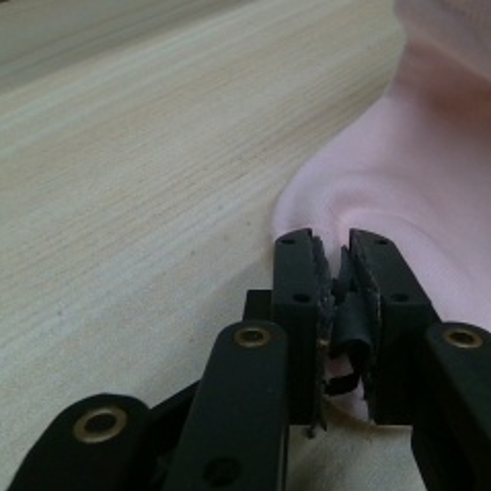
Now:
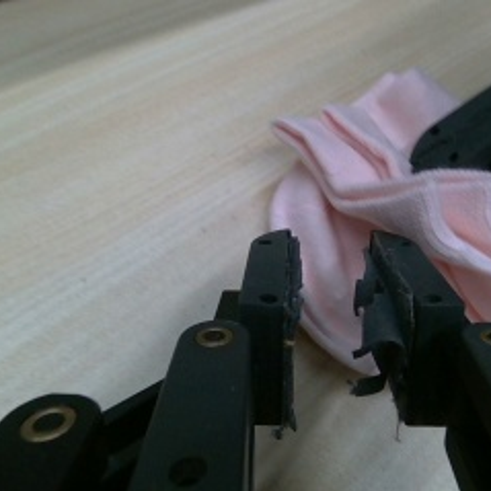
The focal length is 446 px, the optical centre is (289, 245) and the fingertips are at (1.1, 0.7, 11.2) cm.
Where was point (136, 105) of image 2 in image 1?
[122, 115]
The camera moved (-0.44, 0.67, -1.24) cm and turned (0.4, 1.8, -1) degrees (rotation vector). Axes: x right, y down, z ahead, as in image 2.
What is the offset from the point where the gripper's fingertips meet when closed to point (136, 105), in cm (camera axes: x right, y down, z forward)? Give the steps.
In image 1: (122, 115)
Lens distortion: small
Without the rotation = (122, 115) rotated by (-0.4, -1.8, 1) degrees = (108, 114)
Shift in x = 108 - 136 = -28 px
Pixels from centre = 108 - 289 = -181 px
Depth = (focal length · move right - pixels from centre · move ahead) / shift = (446 · (-0.44) - (-181) · (-1.24)) / (-28) = (-196.24 - 224.44) / (-28) = -420.68 / (-28) = 15.0 cm
Right of the camera = (x - centre x) · depth / focal length = (136 - 289) · 15.0 / 446 = -5.1 cm
Down from the camera = (y - centre y) · depth / focal length = (105 - 245) · 15.0 / 446 = -4.7 cm
From the fingertips = (right, down, depth) - fingertips = (-5.1, -4.7, 15.0) - (1.1, 0.7, 11.2) = (-6.2, -5.4, 3.8) cm
Between the fingers? no
